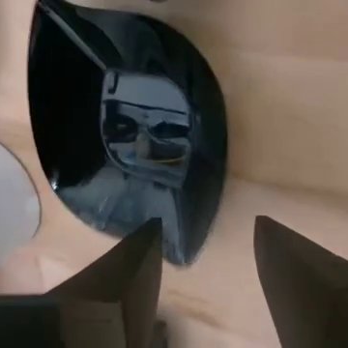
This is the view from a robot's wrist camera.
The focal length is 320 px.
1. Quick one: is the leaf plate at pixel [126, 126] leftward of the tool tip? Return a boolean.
True
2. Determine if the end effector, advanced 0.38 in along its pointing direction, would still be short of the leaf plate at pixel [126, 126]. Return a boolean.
True
